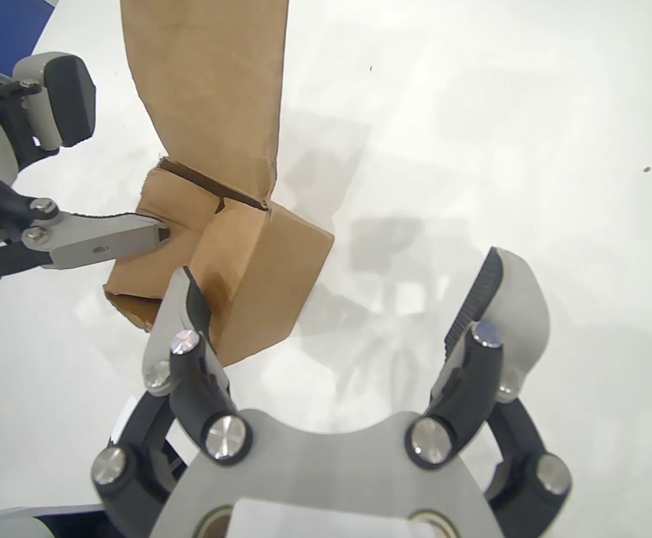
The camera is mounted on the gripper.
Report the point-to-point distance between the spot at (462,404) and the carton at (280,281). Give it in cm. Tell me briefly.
Roughly 9.9 centimetres in a straight line.

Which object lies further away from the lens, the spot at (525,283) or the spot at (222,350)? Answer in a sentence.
The spot at (222,350) is deeper.

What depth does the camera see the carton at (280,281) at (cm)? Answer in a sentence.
It's roughly 14.5 centimetres from the lens.

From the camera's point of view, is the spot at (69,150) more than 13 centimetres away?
Yes.

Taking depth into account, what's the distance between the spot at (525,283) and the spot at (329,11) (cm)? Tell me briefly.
Somewhere around 23.9 centimetres.

